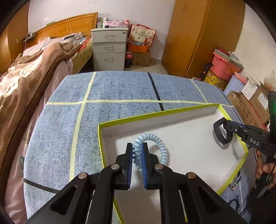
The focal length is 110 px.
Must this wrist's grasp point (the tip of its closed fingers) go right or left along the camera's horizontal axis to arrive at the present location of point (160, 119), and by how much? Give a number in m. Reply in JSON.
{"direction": "right", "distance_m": 0.039}

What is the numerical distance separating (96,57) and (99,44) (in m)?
0.17

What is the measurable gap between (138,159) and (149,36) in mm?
1528

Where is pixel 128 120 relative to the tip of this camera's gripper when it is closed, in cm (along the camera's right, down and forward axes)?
(-1.0, -3.2, 1.5)

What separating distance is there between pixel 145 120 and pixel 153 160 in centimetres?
7.7

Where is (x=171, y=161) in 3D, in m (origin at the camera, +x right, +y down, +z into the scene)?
(0.052, 0.063, 0.141)

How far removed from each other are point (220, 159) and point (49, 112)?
354 mm

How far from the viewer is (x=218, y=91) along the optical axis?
0.32 meters

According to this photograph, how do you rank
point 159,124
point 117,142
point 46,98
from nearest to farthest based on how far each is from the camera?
point 117,142
point 159,124
point 46,98

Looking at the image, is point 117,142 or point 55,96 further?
point 55,96

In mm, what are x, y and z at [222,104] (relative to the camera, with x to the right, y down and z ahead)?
(283, -48, 264)

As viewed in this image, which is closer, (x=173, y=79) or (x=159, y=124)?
(x=159, y=124)

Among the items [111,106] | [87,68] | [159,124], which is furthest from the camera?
[87,68]

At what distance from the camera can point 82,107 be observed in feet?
0.60

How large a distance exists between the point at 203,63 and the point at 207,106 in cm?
94.6

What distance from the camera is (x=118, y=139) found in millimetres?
154

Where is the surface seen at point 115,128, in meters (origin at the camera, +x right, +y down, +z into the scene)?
(-0.029, 0.014, 0.146)

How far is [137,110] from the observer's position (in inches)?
7.72

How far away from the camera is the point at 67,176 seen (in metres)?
0.11

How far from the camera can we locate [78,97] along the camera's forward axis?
0.20 metres

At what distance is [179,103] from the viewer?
226mm

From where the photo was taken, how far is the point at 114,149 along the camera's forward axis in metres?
0.14

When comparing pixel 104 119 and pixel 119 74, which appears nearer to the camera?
pixel 104 119

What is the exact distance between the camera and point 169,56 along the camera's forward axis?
1.22m

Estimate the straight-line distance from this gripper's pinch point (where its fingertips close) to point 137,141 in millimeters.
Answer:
7

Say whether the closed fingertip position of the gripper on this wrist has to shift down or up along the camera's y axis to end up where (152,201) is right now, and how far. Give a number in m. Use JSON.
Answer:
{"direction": "down", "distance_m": 0.071}

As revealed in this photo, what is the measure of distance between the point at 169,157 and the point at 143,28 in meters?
1.53
